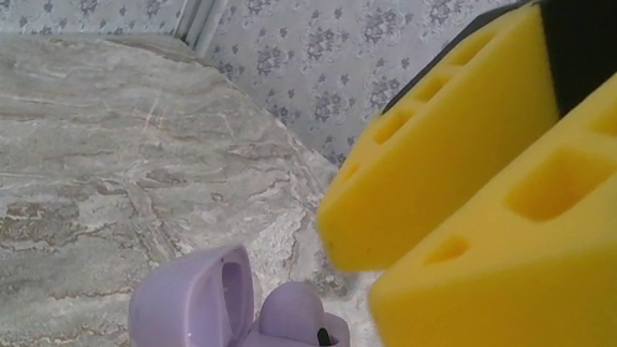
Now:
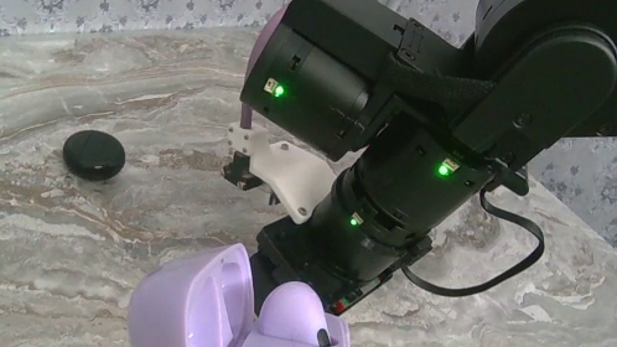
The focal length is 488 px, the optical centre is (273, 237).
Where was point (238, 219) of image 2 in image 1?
[24, 316]
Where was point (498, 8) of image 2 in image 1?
moved
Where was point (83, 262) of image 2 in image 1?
out of view
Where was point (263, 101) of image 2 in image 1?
moved
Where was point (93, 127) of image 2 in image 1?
out of view
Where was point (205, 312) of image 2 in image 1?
moved
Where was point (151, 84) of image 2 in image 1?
out of view
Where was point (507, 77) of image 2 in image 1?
moved
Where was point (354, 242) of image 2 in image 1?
moved
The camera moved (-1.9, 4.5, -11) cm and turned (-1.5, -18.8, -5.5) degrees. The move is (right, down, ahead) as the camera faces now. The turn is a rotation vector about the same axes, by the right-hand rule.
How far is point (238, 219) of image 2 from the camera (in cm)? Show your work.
Same point in image 1: (24, 316)
Lens distortion: small
With the camera's turn undone = (24, 316) rotated by (1.5, 18.8, 5.5) degrees = (198, 281)
Disparity in y = 281 − 219 = 62 px
Pixels from centre = 281 − 237 = 44 px
Depth = (focal length × move down − pixels from centre × move ahead) ÷ disparity = (488 × 4.5 − 44 × (-11)) ÷ 62 = (2196 − (-484)) ÷ 62 = 2680 ÷ 62 = 43.2 cm
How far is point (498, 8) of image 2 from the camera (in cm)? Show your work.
Same point in image 1: it moved, so can't triangulate
Depth by eye ≈ 18.3 cm
